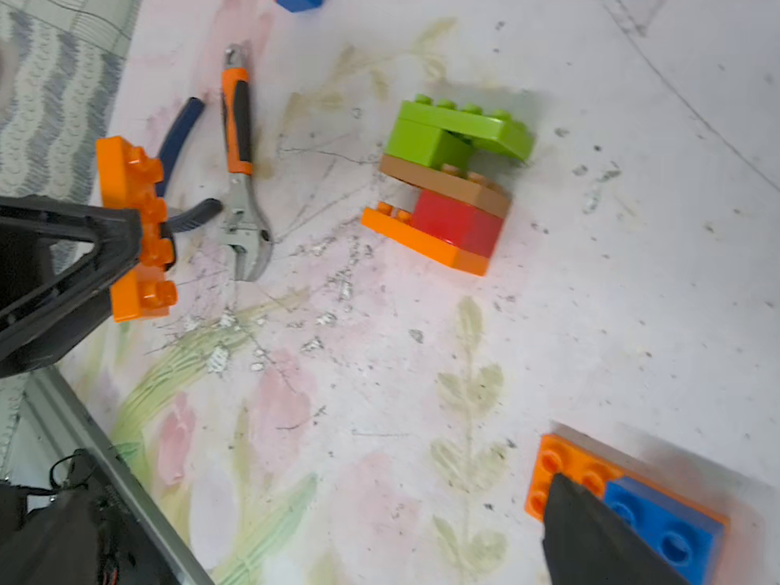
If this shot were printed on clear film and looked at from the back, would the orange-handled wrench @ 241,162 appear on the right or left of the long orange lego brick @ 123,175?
left
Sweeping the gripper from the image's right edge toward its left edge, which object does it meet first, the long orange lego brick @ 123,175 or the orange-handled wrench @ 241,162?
the orange-handled wrench
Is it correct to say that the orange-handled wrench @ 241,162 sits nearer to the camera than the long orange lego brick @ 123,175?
no
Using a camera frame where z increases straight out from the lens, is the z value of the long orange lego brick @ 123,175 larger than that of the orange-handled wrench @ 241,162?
no
